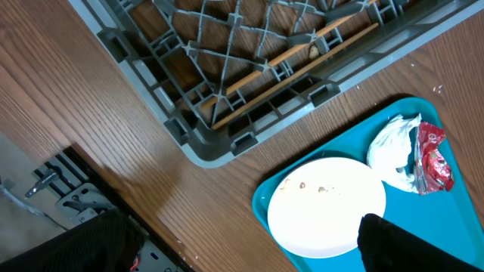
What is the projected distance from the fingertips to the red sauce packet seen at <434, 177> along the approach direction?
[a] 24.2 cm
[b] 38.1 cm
a
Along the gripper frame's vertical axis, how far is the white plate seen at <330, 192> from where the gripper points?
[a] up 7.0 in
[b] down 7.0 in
b
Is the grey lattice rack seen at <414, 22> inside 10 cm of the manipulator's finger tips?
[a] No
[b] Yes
a
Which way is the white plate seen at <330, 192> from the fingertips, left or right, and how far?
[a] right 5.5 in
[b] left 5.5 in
a
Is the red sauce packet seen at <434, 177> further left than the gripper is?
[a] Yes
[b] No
b
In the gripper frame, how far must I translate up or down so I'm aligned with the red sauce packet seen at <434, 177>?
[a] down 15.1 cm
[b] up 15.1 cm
a
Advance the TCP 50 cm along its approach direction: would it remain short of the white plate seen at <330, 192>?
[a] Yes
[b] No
b
